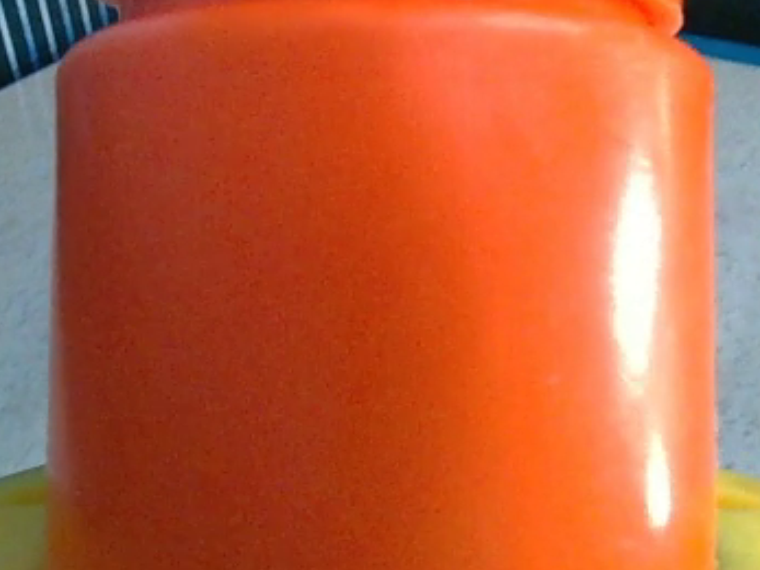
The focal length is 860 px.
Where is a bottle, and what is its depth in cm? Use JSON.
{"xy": [364, 321], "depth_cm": 5.0}
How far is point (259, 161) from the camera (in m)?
0.051
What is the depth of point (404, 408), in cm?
5.0
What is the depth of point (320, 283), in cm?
5.0
